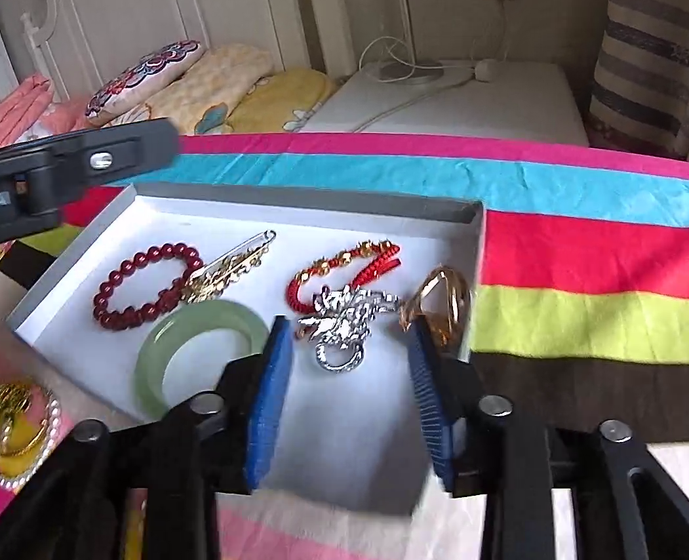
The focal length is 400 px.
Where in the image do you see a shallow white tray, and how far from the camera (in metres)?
(190,209), 0.303 metres

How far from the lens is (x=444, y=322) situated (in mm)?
182

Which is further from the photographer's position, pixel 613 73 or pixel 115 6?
pixel 115 6

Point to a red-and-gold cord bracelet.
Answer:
[339, 275]

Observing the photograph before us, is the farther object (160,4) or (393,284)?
(160,4)

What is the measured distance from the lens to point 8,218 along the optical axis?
0.078m

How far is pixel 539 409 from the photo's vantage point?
0.159 metres

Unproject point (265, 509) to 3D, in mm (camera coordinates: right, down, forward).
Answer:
(-34, 100, 153)

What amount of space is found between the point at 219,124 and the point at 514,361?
86.3 centimetres

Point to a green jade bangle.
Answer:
[199,355]

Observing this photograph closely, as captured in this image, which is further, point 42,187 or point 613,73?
point 613,73

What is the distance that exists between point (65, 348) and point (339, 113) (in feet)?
2.131

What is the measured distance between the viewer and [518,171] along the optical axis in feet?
0.910

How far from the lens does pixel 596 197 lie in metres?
0.243

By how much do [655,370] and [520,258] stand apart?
10.5cm

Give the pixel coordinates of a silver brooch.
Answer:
[347,321]

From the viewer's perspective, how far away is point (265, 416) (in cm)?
8.5

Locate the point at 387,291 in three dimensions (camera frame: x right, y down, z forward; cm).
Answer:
(2.4, 0.6, 22.2)

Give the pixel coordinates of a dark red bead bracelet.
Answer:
[144,286]

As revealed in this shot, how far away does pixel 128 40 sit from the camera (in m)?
1.071

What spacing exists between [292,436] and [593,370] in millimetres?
144

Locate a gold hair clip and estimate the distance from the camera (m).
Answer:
(233, 266), 0.250 m

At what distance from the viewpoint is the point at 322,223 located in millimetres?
264
